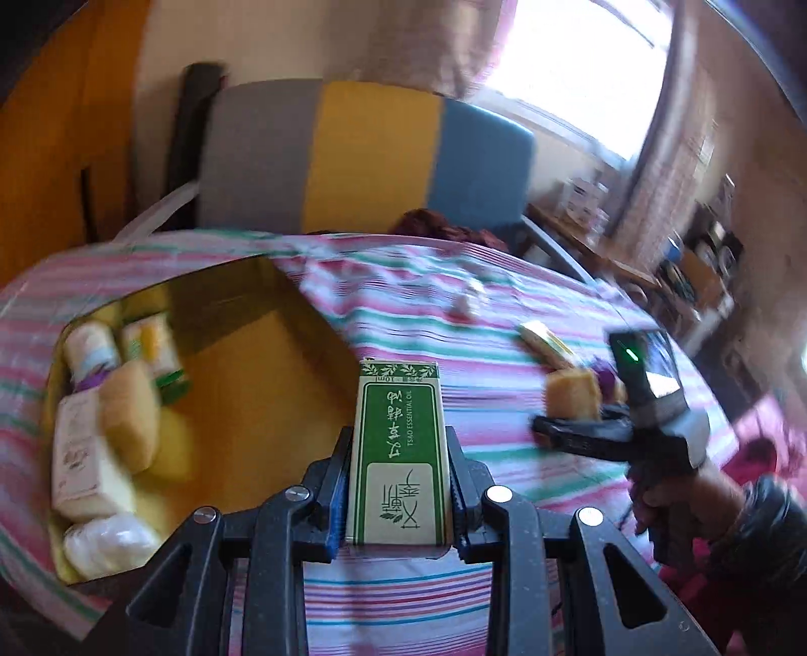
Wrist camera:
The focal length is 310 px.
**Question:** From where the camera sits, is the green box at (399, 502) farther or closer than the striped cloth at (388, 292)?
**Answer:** closer

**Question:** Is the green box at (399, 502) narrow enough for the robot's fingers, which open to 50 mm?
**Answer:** yes

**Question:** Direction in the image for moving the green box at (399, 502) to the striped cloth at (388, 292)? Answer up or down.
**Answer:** up

